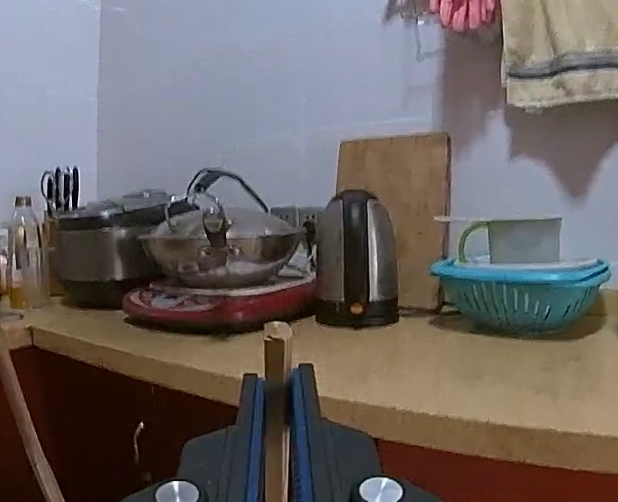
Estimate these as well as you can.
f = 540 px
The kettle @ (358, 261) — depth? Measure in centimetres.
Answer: Along the camera's viewing axis, the kettle @ (358, 261) is 88.0 cm out.
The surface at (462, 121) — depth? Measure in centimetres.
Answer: Along the camera's viewing axis, the surface at (462, 121) is 104.4 cm out.
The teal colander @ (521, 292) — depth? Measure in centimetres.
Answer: Along the camera's viewing axis, the teal colander @ (521, 292) is 74.0 cm out.
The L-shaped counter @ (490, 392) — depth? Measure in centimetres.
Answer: Along the camera's viewing axis, the L-shaped counter @ (490, 392) is 55.0 cm out.
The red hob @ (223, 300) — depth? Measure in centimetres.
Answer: Along the camera's viewing axis, the red hob @ (223, 300) is 86.5 cm out.
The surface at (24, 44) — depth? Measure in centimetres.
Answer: Along the camera's viewing axis, the surface at (24, 44) is 144.3 cm out.
